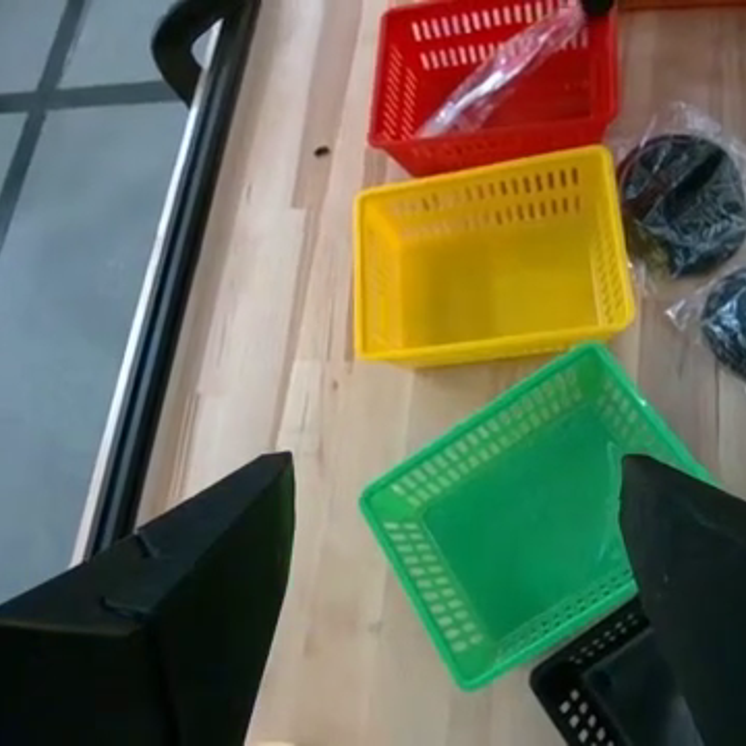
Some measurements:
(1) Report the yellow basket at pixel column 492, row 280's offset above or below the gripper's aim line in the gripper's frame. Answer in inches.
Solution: The gripper should go 1.2 inches down.
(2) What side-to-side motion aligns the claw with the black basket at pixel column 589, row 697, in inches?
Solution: Best guess: 3.4 inches right.
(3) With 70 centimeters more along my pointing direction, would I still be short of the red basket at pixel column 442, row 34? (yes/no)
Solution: no
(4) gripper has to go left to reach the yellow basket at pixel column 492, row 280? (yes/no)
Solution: no
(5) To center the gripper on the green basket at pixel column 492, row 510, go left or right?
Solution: Confirmed: right.
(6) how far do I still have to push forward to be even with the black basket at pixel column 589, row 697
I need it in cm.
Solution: I'd say 17.0 centimeters.
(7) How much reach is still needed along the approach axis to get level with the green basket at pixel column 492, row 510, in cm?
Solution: About 24.3 centimeters along the axis.
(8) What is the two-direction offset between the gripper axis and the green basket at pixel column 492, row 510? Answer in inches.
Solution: It's 1.7 inches right and 5.8 inches down in the gripper's frame.
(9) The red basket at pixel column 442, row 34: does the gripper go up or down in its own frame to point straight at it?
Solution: In the gripper's own frame, the vertical direction toward the red basket at pixel column 442, row 34 is up.
